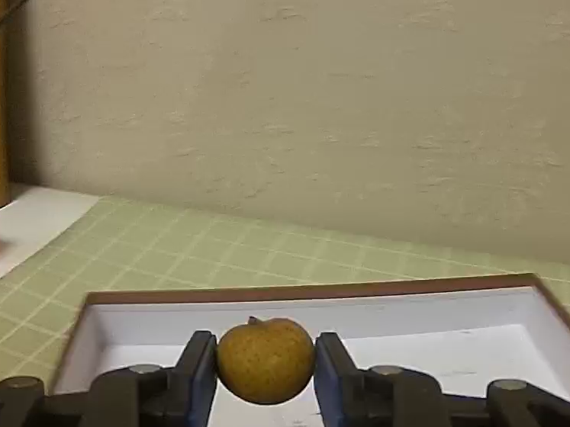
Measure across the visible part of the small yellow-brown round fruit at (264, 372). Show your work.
Real size ≈ 2.1 cm
Endpoints: (264, 403), (266, 320)
Apparent size = √((266 − 264)² + (403 − 320)²) = 83 px
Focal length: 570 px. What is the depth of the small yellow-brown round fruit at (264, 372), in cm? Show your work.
Distance from the camera = focal length × real size ÷ apparent size = 570 × 2.1 ÷ 83 = 14.4 cm
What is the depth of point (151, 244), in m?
0.527
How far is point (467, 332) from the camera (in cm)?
39.8
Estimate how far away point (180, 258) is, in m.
0.502
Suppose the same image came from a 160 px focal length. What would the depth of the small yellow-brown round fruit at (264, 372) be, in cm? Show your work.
Distance from the camera = focal length × real size ÷ apparent size = 160 × 2.1 ÷ 83 = 4.0 cm
